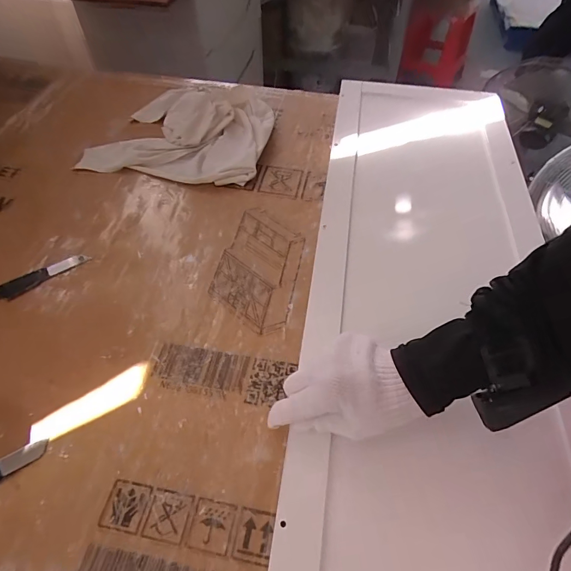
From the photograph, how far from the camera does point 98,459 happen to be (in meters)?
0.359

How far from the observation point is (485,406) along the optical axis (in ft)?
1.043

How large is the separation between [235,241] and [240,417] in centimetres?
24.0

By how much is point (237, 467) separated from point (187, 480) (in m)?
0.046

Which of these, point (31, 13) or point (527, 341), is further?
point (31, 13)

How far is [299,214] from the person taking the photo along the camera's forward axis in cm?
56.7

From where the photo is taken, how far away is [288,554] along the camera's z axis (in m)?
0.307

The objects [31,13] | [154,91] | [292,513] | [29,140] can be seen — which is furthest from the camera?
[31,13]

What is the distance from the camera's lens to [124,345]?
43.4 centimetres

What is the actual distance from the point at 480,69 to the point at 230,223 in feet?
7.932

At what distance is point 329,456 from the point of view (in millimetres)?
344

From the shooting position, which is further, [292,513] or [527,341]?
[292,513]

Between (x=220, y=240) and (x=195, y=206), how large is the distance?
73mm

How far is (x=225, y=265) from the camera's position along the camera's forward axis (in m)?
0.501

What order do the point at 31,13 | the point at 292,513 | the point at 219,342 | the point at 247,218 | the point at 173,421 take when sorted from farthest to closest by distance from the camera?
the point at 31,13 → the point at 247,218 → the point at 219,342 → the point at 173,421 → the point at 292,513

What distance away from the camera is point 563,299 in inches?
10.78

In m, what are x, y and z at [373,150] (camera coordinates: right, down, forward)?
(0.143, -0.220, 0.630)

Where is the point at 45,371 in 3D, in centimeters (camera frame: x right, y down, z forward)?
(-25.5, 9.1, 41.1)

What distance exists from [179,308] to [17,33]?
3.440 feet

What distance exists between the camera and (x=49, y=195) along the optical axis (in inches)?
22.73

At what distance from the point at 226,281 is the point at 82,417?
0.696 feet

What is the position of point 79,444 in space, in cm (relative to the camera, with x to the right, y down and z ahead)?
(-19.5, 15.1, 36.7)

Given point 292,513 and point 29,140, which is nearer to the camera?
point 292,513
